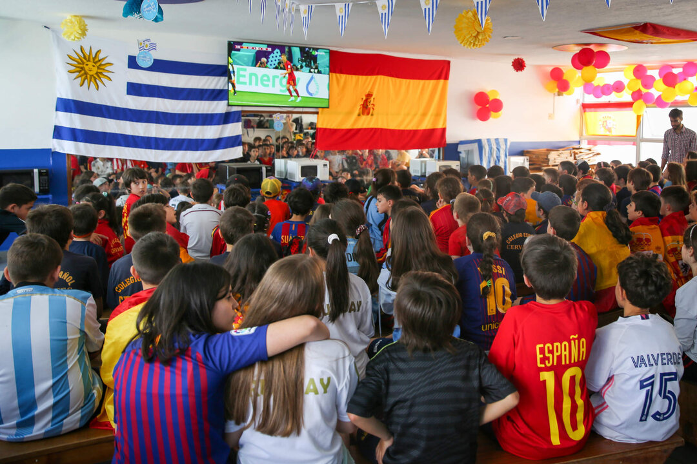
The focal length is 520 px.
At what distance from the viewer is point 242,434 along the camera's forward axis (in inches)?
67.7

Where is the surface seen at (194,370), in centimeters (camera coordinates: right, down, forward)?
(-45, 41, 154)

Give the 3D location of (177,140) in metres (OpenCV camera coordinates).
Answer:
(-2.44, -1.30, 7.42)

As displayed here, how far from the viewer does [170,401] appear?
1535 millimetres

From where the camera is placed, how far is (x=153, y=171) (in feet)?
25.1

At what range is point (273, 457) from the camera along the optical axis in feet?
5.48

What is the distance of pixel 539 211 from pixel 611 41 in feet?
15.2

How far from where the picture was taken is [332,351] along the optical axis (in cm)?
165

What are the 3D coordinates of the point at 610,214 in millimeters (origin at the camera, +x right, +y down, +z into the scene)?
(1699, -111, 3389)

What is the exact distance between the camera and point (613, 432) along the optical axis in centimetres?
219

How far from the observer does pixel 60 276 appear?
2.72m

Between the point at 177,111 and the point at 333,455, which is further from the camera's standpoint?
the point at 177,111

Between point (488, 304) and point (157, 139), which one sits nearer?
point (488, 304)

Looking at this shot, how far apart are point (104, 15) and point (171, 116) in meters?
1.63

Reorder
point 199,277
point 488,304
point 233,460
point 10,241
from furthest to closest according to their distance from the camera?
point 10,241 > point 488,304 > point 233,460 > point 199,277

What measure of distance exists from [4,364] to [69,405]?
1.01 feet

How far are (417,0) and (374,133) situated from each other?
395cm

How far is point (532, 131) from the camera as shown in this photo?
11242 mm

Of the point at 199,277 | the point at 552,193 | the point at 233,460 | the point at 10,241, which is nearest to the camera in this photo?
the point at 199,277

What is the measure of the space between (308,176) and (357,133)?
1.96m

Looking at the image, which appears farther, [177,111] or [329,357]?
[177,111]

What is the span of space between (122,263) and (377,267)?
4.86ft

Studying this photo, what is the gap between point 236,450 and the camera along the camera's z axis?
1894 millimetres
